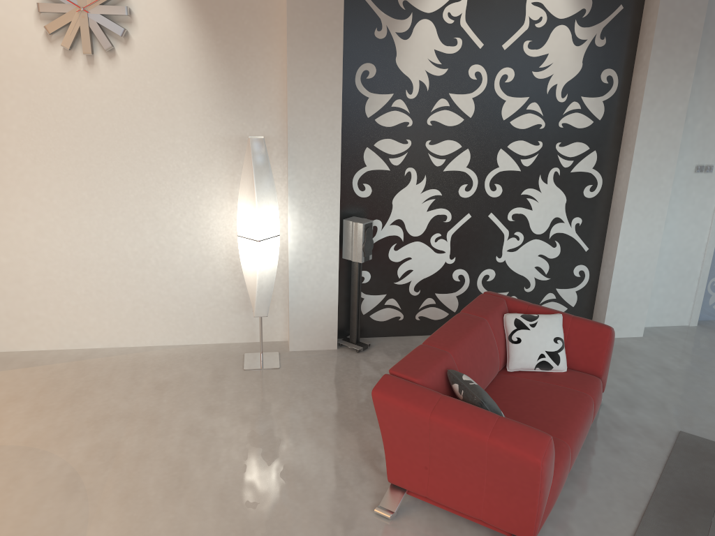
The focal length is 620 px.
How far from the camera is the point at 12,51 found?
4318 mm

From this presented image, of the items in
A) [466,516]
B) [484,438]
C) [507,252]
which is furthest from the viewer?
[507,252]

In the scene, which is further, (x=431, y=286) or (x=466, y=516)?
(x=431, y=286)

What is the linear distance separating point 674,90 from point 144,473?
4.76m

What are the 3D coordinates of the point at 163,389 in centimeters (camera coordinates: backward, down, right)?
(-452, 89, -142)

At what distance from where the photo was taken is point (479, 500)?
311 cm

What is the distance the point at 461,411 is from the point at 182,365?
8.59 feet

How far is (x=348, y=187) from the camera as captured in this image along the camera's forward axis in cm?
498

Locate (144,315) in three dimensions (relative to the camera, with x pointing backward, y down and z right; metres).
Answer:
(-5.08, 0.39, -1.74)

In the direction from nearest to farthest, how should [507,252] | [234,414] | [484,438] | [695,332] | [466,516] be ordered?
1. [484,438]
2. [466,516]
3. [234,414]
4. [507,252]
5. [695,332]

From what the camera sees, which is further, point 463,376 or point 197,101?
point 197,101

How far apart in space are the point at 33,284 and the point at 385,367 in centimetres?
285

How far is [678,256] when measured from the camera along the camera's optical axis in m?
5.65

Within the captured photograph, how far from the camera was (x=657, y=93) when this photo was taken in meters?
4.90

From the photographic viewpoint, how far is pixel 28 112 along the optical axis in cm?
446

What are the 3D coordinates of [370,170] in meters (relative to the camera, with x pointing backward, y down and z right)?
(-4.97, -0.78, 0.10)

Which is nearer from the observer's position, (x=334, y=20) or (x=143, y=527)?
(x=143, y=527)

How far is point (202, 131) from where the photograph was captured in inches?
184

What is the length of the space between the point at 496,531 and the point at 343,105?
3.16m

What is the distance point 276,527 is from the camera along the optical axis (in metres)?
3.24

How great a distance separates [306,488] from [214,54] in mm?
3079

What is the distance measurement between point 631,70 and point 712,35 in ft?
2.36

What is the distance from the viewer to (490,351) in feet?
13.1
